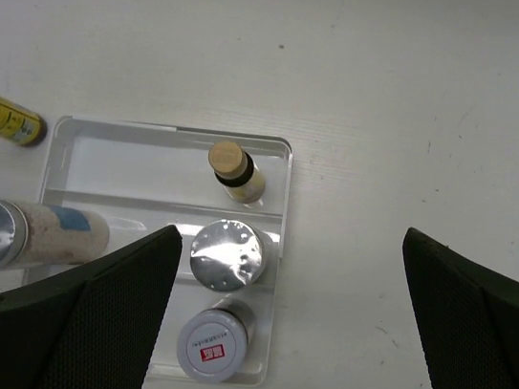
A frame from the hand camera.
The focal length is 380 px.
Can you see if the silver-lidded jar at (x=232, y=252) is left of the fingertips? (Y/N) Y
State the distance between the gripper fingertips and the yellow bottle at (x=22, y=126). Report lengths in centimeters. 42.9
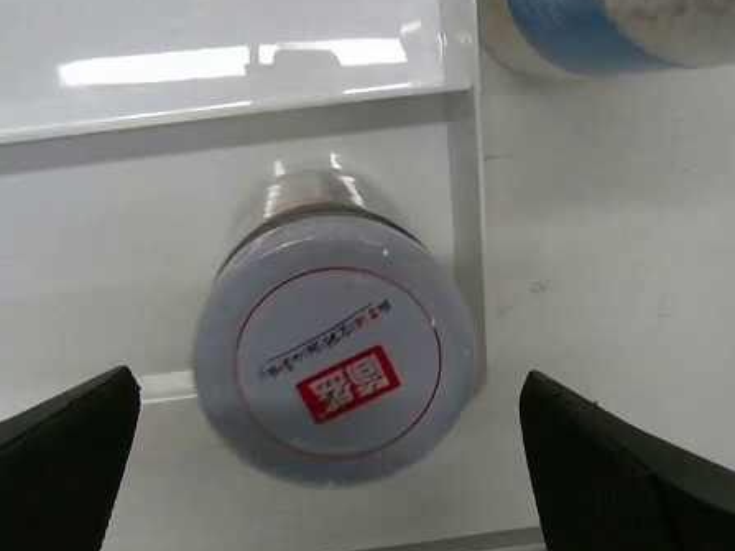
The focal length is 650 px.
Can you see if the blue label is left of the fingertips? (Y/N) N
